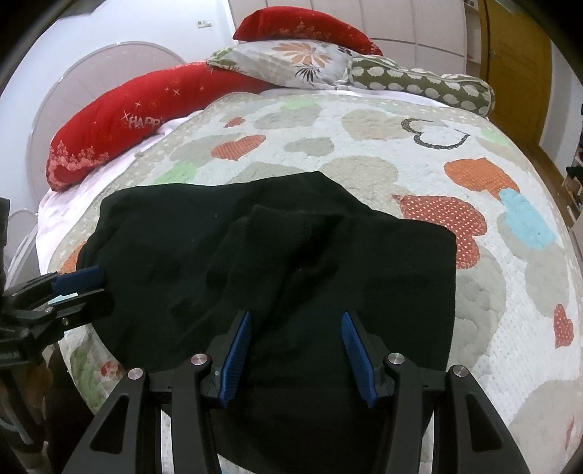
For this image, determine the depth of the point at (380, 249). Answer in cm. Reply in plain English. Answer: It's 13.2cm away.
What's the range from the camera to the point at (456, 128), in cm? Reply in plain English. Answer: I'd estimate 27.0cm.
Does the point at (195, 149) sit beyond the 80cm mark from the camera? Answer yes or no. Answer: no
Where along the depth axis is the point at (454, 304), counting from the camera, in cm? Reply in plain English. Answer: Around 10.6cm.
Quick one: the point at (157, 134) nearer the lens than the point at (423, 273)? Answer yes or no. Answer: no
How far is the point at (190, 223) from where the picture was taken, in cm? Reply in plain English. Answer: It's about 17.9cm away.
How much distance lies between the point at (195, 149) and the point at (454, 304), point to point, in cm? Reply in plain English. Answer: Roughly 43.1cm in a straight line.
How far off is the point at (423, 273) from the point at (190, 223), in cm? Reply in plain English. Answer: ~18.2cm
